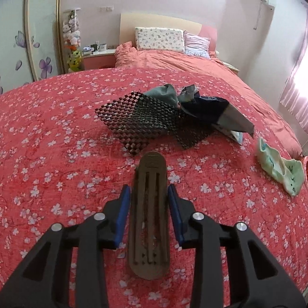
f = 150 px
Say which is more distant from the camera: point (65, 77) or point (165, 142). Point (65, 77).
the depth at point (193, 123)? 18.8 cm.
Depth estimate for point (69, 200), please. 11.4 cm.
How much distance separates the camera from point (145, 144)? 15.5 cm.
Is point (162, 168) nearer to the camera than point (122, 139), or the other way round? Point (162, 168).
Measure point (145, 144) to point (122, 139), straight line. 2.5 cm.
